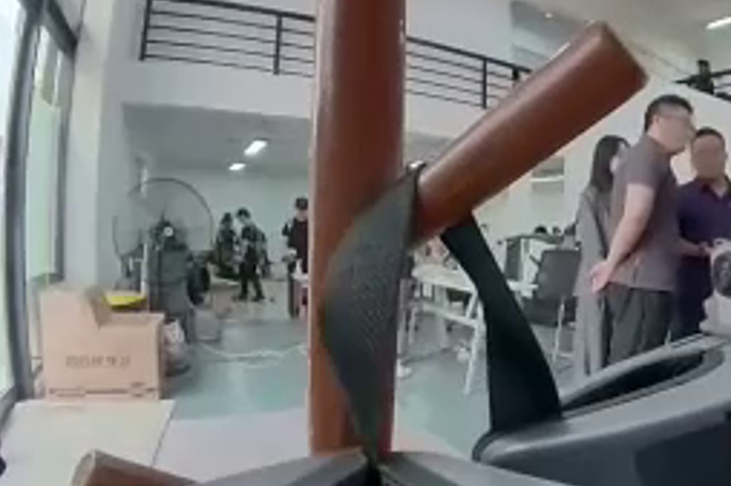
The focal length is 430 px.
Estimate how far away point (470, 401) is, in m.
2.787
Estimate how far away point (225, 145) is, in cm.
513.1
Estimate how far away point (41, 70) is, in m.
2.555
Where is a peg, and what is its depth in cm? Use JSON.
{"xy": [542, 113], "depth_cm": 8.3}
